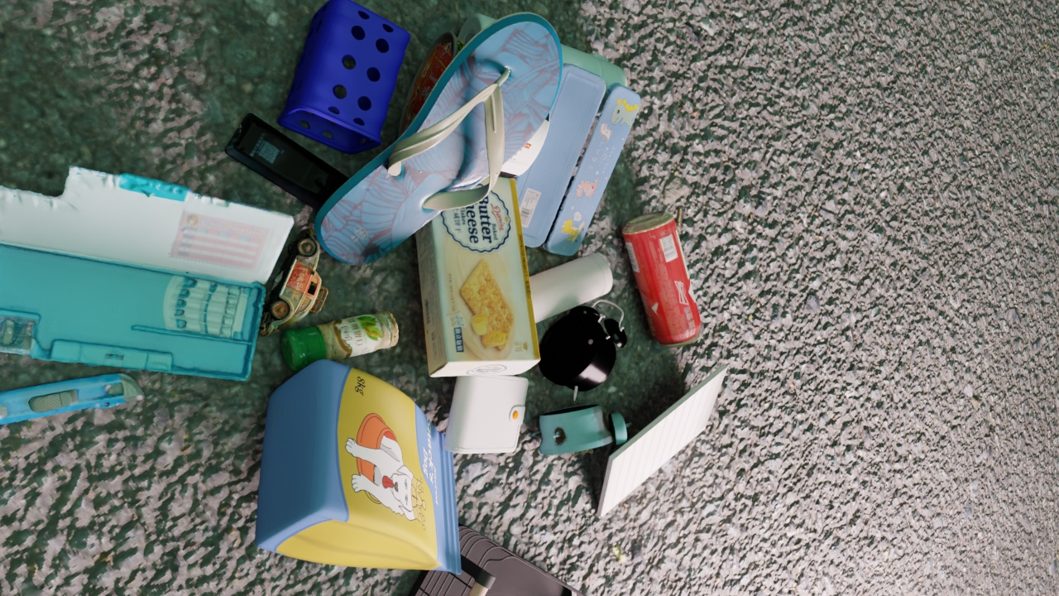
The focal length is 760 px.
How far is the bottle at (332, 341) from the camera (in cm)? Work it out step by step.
Edges: (281, 354), (397, 324)
Physical size ≈ 11.9 cm
Size in pixels = √((397 − 281)² + (354 − 324)²) = 120 px
Distance from the camera = focal length × physical size ÷ size in pixels = 760 × 11.9 ÷ 120 = 75.4 cm
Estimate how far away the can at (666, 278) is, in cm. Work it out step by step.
Edges: (648, 213), (675, 345)
Physical size ≈ 17.3 cm
Size in pixels = √((675 − 648)² + (345 − 213)²) = 135 px
Distance from the camera = focal length × physical size ÷ size in pixels = 760 × 17.3 ÷ 135 = 97.4 cm
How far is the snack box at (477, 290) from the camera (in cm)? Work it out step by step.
Edges: (499, 177), (518, 375)
Physical size ≈ 20.5 cm
Size in pixels = √((518 − 499)² + (375 − 177)²) = 199 px
Distance from the camera = focal length × physical size ÷ size in pixels = 760 × 20.5 ÷ 199 = 78.3 cm
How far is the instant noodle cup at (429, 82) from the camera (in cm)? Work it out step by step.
Edges: (418, 70), (549, 127)
Physical size ≈ 14.5 cm
Size in pixels = √((549 − 418)² + (127 − 70)²) = 143 px
Distance from the camera = focal length × physical size ÷ size in pixels = 760 × 14.5 ÷ 143 = 77.1 cm
